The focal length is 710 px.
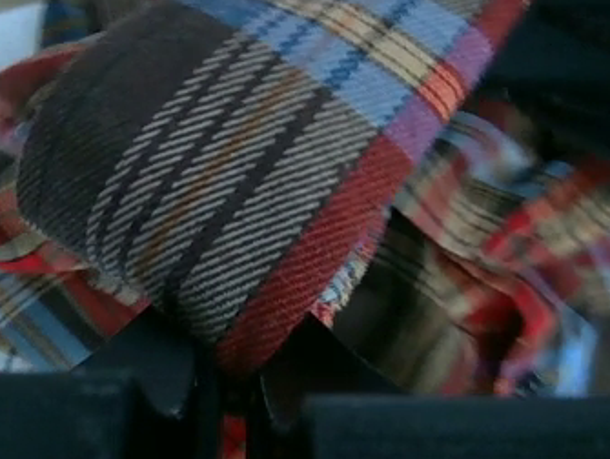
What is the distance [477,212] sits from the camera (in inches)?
9.67

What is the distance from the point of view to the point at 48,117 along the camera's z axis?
94mm

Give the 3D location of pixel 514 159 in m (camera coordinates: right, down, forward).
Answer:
(0.071, -0.024, 0.250)

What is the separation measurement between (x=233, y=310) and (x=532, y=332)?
0.679 feet

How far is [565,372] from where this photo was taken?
0.287 metres

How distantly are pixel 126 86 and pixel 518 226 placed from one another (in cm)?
18.6

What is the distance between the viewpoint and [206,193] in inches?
3.26

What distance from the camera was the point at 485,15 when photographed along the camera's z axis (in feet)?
0.322

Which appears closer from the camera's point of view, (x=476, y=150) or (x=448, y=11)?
(x=448, y=11)

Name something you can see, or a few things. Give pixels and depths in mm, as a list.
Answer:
- fabric (272, 142): 85 mm

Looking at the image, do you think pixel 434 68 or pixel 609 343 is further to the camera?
pixel 609 343

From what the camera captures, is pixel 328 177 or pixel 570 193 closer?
pixel 328 177

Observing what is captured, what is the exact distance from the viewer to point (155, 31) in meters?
0.098

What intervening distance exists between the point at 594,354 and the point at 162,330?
259 millimetres

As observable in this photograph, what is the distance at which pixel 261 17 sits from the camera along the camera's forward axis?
3.80 inches

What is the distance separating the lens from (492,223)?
248 millimetres

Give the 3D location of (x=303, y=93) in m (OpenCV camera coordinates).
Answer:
(0.000, -0.017, 0.088)
